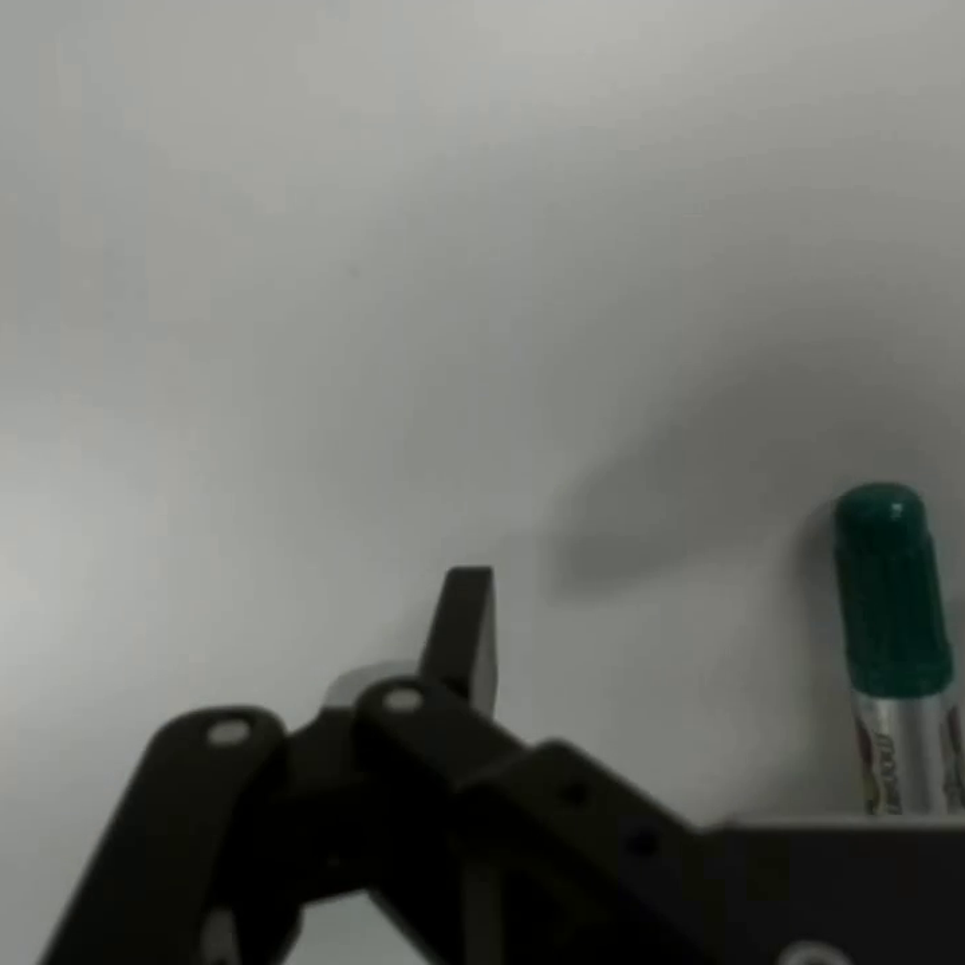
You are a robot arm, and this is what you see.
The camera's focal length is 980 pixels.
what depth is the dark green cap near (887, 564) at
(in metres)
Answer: 0.160 m.
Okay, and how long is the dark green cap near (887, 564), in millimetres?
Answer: 36 mm.
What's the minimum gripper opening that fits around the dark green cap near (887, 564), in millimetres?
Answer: 16 mm.
